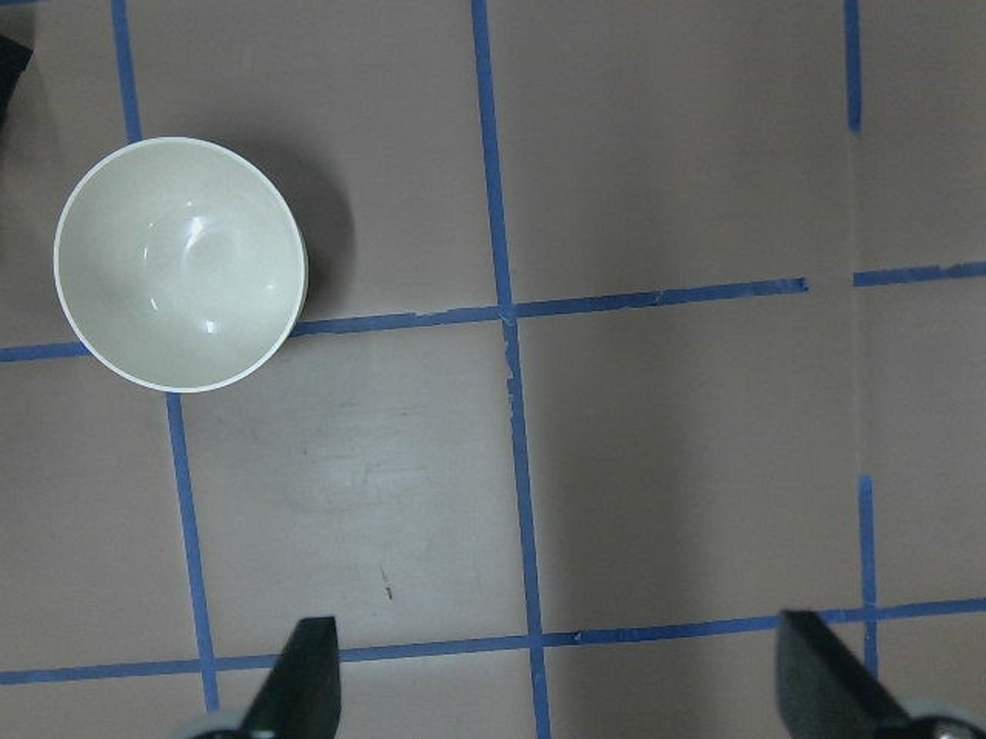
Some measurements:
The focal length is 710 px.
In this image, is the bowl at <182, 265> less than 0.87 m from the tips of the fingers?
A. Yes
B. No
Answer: A
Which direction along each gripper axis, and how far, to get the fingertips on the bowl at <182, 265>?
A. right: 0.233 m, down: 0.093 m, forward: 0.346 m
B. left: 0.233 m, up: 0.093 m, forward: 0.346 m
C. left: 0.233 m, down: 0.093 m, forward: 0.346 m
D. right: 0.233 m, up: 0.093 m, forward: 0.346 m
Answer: B
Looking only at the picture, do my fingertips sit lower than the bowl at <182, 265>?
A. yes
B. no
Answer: A
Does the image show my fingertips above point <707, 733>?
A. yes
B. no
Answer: A
